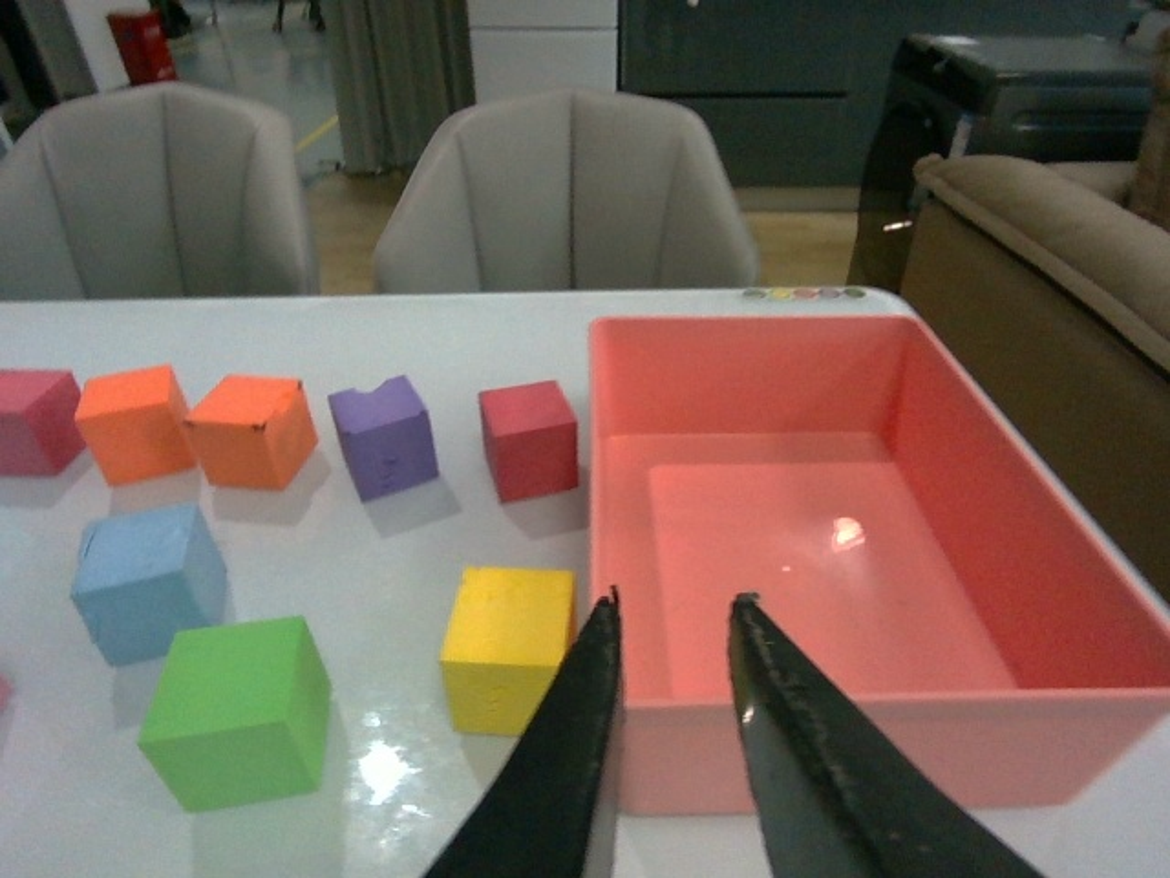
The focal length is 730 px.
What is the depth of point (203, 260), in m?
0.981
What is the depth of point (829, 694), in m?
0.077
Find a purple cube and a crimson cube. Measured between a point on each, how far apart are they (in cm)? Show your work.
Purple cube: at (384, 425), depth ≈ 49.6 cm
Crimson cube: at (531, 421), depth ≈ 49.9 cm
Gap in the image plane ≈ 10.0 cm
Depth gap = 49.9 - 49.6 = 0.3 cm
Straight-line distance = sqrt(gap in the image plane^2 + depth gap^2) = sqrt(10.0^2 + 0.3^2) = 10.0 cm
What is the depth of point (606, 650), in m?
0.085
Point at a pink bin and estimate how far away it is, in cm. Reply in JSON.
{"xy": [818, 465], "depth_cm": 55.3}
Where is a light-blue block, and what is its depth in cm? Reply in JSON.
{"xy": [152, 575], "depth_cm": 38.3}
